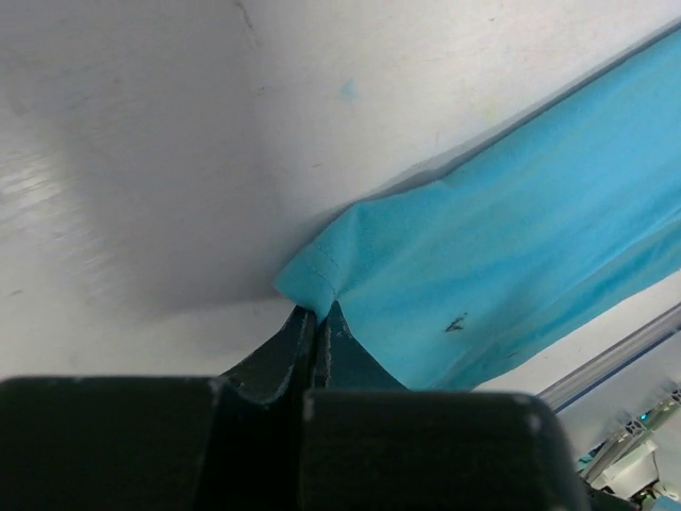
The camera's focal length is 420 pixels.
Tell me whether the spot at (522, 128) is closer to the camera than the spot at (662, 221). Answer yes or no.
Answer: Yes.
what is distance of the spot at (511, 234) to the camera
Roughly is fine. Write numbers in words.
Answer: Eighteen centimetres.
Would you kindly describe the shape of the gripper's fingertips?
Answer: The fingertips taper to narrow points.
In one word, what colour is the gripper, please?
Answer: Black
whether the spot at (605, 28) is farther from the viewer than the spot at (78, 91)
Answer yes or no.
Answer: Yes.
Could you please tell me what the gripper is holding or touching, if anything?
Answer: The corner of some fabric
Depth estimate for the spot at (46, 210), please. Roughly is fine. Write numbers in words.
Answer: Nine centimetres.
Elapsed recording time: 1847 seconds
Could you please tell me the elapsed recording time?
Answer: The elapsed recording time is 1847 seconds.
